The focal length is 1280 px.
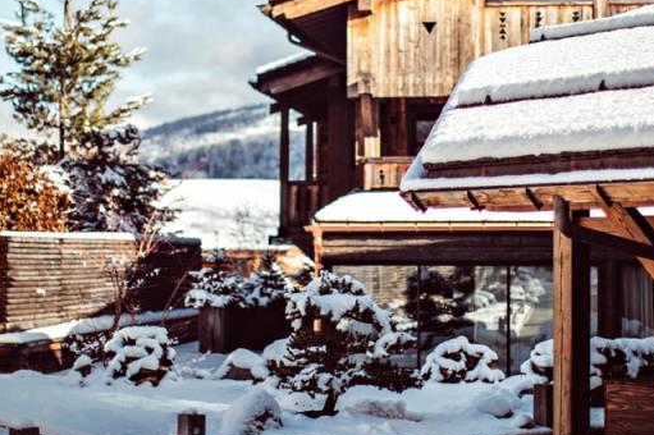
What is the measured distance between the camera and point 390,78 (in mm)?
26002

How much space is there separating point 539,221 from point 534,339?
2.58 m

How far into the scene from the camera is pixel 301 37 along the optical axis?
1095 inches

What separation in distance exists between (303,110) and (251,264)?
4.71 m

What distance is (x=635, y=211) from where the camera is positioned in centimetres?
1223

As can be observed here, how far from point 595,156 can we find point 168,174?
83.4 feet

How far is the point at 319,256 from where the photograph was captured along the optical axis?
24.2m

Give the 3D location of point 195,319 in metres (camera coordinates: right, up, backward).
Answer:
(-3.19, -2.45, -31.09)

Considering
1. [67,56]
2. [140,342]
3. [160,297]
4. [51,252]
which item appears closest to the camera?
[140,342]

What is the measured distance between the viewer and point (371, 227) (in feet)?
78.9

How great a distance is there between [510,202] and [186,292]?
18881 millimetres

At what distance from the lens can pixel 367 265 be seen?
24.5 meters

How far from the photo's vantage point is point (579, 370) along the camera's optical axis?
13.7 meters

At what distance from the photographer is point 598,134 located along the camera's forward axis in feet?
37.0

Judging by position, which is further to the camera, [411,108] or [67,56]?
[67,56]

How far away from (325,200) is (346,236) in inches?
199

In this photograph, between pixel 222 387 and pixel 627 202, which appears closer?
pixel 627 202

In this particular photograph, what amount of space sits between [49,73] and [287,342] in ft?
103

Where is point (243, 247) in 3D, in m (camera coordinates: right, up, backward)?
(-2.35, -0.85, -36.32)

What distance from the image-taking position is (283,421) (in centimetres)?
1784

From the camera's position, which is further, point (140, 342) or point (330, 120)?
point (330, 120)

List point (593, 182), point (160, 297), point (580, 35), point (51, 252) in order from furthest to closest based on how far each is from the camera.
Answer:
point (160, 297) → point (51, 252) → point (580, 35) → point (593, 182)

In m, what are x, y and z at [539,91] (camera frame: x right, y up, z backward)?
(2.06, 1.22, -12.43)
